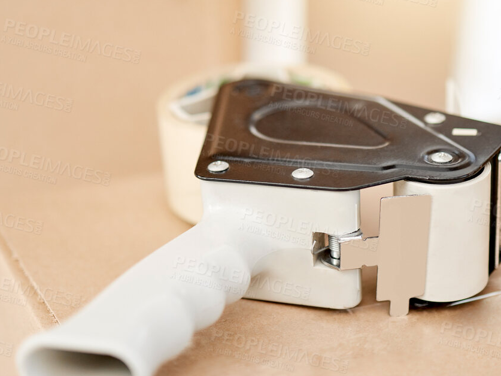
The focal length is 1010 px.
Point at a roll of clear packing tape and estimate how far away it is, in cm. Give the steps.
Position in the image: (195, 121)
Edge pixels: (162, 164), (309, 64)
Apparent size = sqrt((309 - 162)**2 + (164 - 64)**2) = 178 px
Physical size ~ 8.0 cm
Depth = focal length * physical size / apparent size = 1010 * 8.0 / 178 = 45.4 cm
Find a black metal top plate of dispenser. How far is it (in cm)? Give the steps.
Position in the image: (337, 138)
Edge pixels: (209, 132), (498, 148)
Apparent size = sqrt((498 - 209)**2 + (148 - 132)**2) = 289 px
Physical size ~ 11.0 cm
Depth = focal length * physical size / apparent size = 1010 * 11.0 / 289 = 38.4 cm
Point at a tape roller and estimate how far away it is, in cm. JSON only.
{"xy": [290, 232], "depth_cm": 36.4}
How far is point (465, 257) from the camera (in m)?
0.37
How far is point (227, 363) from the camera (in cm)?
35.5
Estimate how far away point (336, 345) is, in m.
0.36
